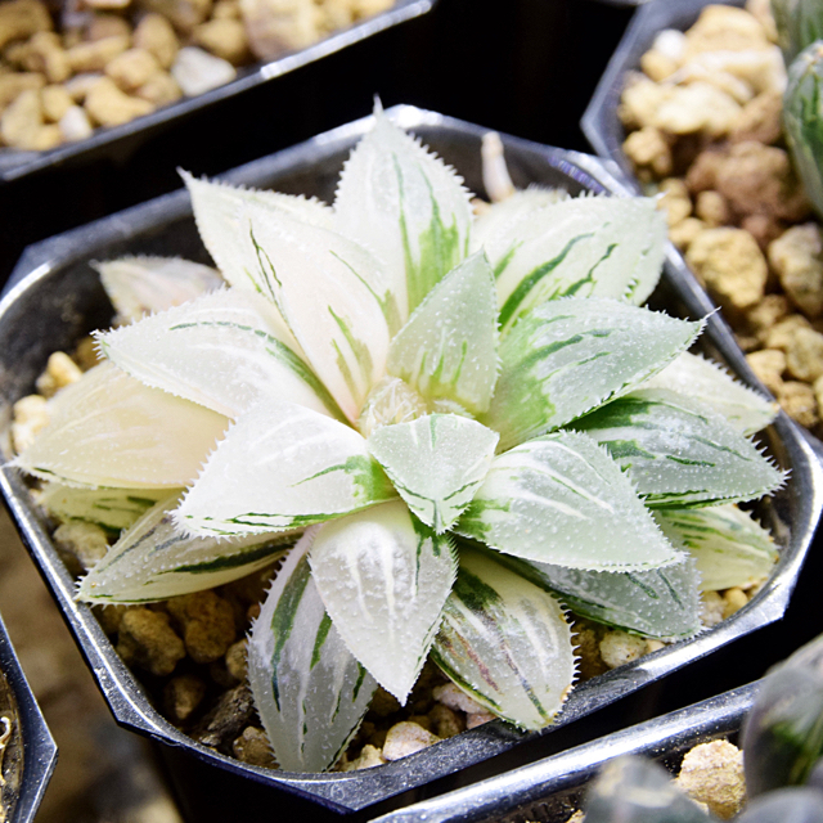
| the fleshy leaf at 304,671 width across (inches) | 0.4 |
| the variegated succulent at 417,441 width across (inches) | 2.9 |
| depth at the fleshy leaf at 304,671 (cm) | 13.3 |
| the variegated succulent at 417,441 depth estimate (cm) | 12.5 |
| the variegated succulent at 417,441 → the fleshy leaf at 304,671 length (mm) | 26 |
